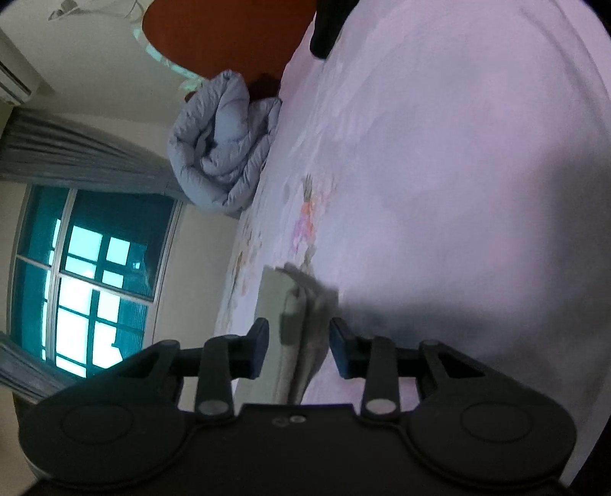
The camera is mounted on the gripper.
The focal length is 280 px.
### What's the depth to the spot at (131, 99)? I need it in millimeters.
1277 mm

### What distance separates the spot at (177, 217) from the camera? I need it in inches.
75.3 in

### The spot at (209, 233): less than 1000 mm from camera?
nope

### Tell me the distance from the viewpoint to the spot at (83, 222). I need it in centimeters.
170.8 cm

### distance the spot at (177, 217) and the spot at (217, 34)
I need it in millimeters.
1459 mm

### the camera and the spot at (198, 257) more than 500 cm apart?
nope

